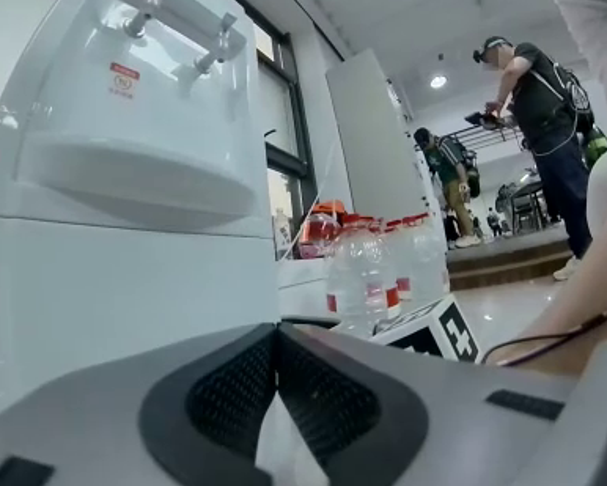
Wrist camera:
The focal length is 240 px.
Distance, the cabinet door located at column 117, row 305 to the spot at pixel column 329, row 52 in centimetres? It comes to 279cm.
Depth reading at the cabinet door located at column 117, row 305 in centimetres? Depth: 15cm.
How far does the camera sit from the spot at pixel column 329, row 200 in centimetres? The spot at pixel column 329, row 200 sits about 160cm away.
Is the distance from the camera to the spot at pixel column 309, row 219 greater than the distance to the spot at pixel column 456, row 19? No
